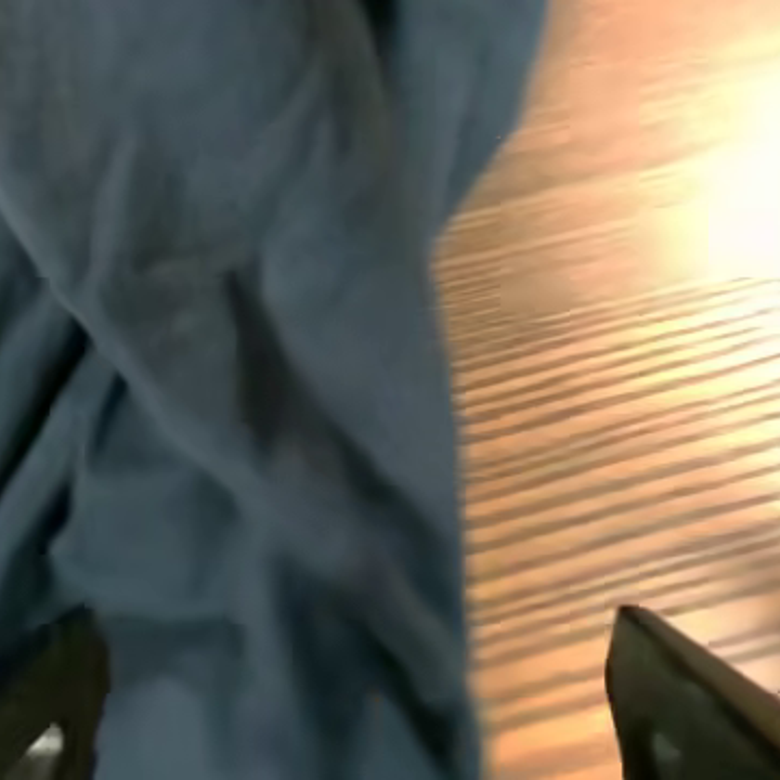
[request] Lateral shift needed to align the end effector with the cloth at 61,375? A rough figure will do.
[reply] 87 millimetres to the left
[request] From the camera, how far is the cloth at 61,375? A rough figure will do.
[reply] around 204 millimetres
